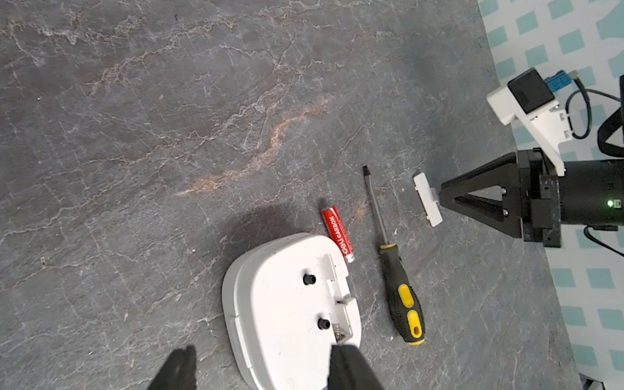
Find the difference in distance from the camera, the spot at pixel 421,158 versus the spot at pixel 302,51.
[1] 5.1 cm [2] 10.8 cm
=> 2
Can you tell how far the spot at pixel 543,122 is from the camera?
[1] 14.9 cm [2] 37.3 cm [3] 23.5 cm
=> 2
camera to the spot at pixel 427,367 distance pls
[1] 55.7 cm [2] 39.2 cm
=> 2
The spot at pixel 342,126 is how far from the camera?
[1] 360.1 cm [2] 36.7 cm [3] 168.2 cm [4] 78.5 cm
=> 2
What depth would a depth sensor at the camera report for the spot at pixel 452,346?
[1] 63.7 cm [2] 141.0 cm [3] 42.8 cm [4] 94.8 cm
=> 3
